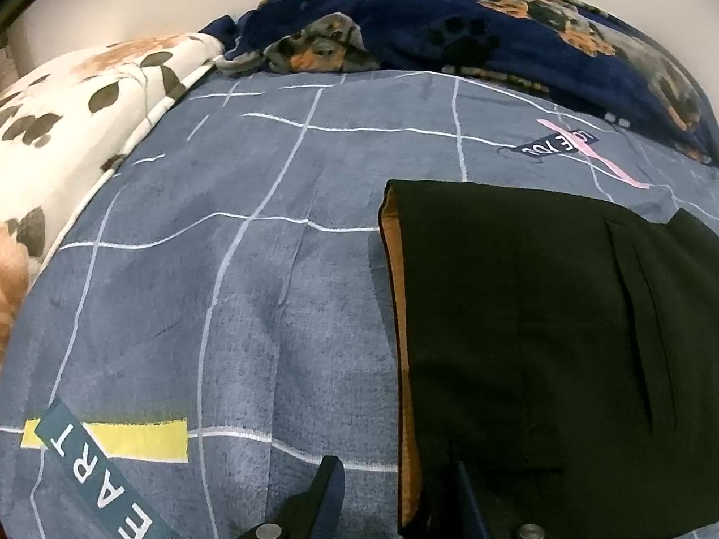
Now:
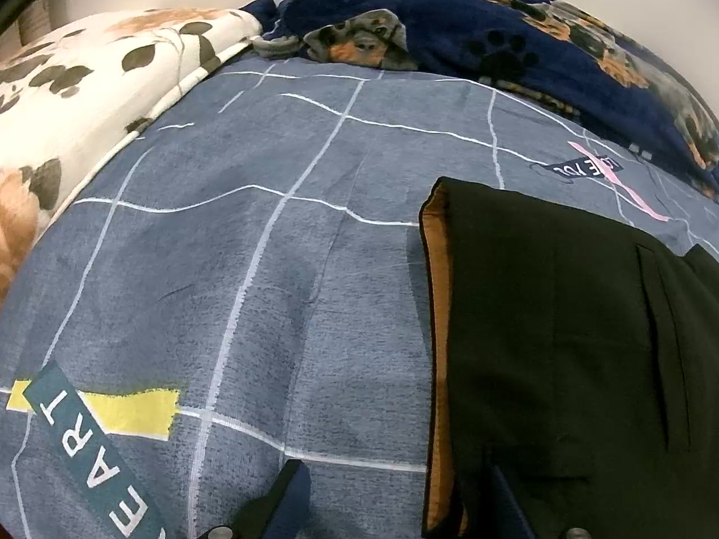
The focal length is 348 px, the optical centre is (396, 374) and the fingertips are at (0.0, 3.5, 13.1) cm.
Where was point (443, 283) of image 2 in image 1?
[401, 285]
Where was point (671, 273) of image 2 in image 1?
[647, 245]
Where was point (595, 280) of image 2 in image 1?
[559, 262]
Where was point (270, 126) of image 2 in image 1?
[235, 147]
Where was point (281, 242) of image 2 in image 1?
[245, 259]
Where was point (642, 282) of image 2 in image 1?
[615, 258]
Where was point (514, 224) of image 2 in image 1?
[467, 216]
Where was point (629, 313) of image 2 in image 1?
[601, 292]
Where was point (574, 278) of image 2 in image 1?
[535, 262]
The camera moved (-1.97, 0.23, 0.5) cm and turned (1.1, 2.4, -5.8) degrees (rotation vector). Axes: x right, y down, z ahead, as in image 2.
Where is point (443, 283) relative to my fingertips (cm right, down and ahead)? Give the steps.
In image 1: (401, 285)
Lens distortion: small
With the camera's turn undone = (401, 285) rotated by (-1.1, -2.4, 5.8) degrees = (395, 292)
Parallax in x = 395 - 443 = -48 px
Pixels from centre = 395 - 396 = -1 px
Depth = (focal length * move right - pixels from centre * move ahead) / parallax = (348 * (-1.97) - (-1) * 0.5) / (-48) = (-685.56 - (-0.5)) / (-48) = -685.06 / (-48) = 14.3 cm
Right of the camera: about 2.0 cm
Down from the camera: about -3.9 cm
Offset = (right, down, depth) - fingertips = (2.0, -3.9, 14.3) - (0.0, 3.5, 13.1) = (2.0, -7.4, 1.2) cm
Between the fingers? no
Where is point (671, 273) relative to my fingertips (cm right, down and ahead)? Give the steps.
In image 1: (647, 245)
Lens distortion: too large to triangulate
Depth by eye: about 14.8 cm
Right of the camera: about 15.8 cm
Down from the camera: about -5.9 cm
Offset = (right, down, depth) - fingertips = (15.8, -5.9, 14.8) - (0.0, 3.5, 13.1) = (15.8, -9.4, 1.7) cm
Between the fingers? no
